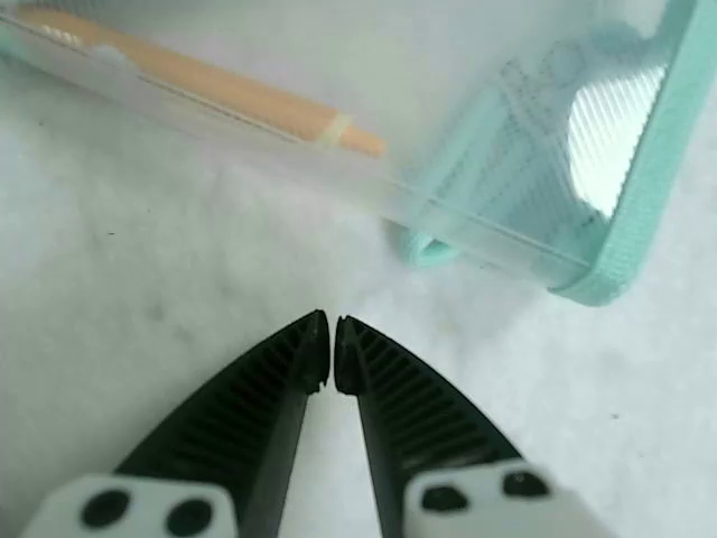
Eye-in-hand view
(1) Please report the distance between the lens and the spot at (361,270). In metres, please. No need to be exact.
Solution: About 0.19 metres.
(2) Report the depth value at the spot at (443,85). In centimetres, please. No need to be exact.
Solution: Somewhere near 19 centimetres.
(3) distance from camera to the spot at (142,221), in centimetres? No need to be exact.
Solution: 18 centimetres.
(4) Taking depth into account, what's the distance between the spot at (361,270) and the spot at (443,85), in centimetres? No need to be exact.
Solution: approx 8 centimetres
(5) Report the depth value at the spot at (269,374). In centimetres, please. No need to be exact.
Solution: That's 11 centimetres.
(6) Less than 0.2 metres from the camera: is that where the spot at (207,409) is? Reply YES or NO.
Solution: YES
